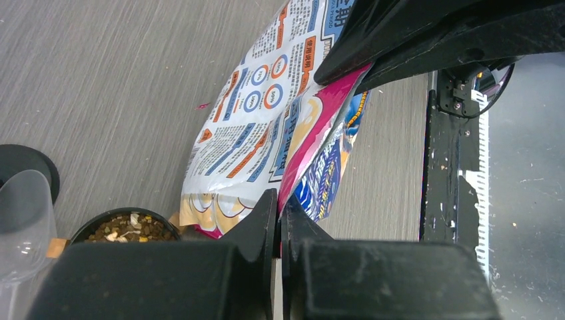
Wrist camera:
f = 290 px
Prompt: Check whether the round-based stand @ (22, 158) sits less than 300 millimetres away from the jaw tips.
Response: no

